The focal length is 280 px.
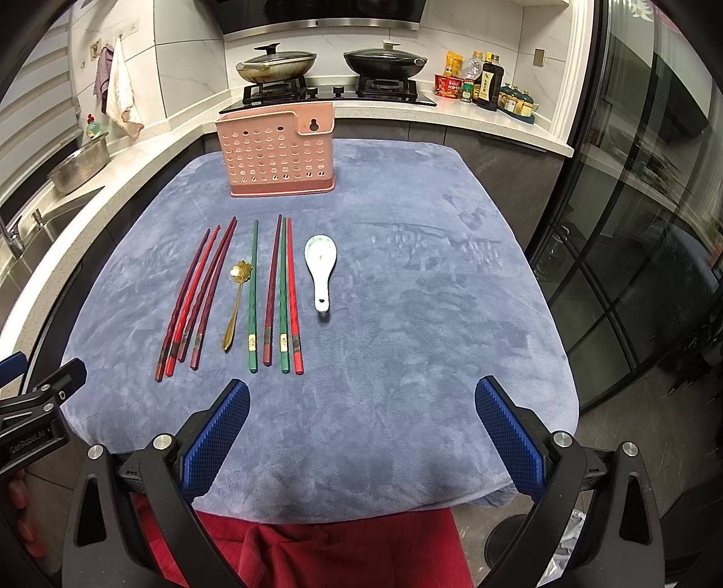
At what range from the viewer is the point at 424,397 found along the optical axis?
0.24m

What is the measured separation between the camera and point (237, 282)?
0.32m

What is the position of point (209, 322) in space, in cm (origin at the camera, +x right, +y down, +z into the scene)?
(-17.2, 2.1, 27.9)

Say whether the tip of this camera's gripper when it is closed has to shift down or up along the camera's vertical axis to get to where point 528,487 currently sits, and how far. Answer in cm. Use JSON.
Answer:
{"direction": "down", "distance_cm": 1.8}

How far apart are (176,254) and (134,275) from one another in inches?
3.21

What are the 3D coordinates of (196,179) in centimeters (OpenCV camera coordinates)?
(-36.8, -27.5, 49.4)

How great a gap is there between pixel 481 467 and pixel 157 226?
0.59m

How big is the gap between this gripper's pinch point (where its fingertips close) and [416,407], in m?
0.12

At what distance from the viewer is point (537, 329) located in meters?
0.28

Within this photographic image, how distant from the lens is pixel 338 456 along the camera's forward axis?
0.20 meters

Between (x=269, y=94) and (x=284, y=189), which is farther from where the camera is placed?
(x=269, y=94)

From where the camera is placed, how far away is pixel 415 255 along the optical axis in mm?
350

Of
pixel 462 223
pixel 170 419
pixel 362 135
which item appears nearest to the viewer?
pixel 170 419

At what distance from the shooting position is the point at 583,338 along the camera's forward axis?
0.83 m

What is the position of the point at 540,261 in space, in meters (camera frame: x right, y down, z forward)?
(0.861, -0.205, 1.155)

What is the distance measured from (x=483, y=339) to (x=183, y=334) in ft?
1.07

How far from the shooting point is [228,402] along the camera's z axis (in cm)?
9.1

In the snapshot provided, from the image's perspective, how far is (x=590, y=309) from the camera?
806 millimetres

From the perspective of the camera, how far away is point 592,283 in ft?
2.55

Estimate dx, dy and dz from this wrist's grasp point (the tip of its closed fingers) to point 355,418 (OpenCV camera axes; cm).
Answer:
(-0.8, 6.1, 9.4)

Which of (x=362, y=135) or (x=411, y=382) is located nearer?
(x=411, y=382)

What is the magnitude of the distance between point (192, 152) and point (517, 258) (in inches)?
36.14

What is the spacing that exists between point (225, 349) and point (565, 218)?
127.9 cm

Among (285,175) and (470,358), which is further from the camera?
(285,175)

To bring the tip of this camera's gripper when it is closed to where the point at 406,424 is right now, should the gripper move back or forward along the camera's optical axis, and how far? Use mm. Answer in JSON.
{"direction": "forward", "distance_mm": 92}

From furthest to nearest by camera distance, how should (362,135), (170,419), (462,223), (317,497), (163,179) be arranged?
(362,135)
(163,179)
(462,223)
(170,419)
(317,497)

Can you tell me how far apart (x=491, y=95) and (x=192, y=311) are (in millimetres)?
1261
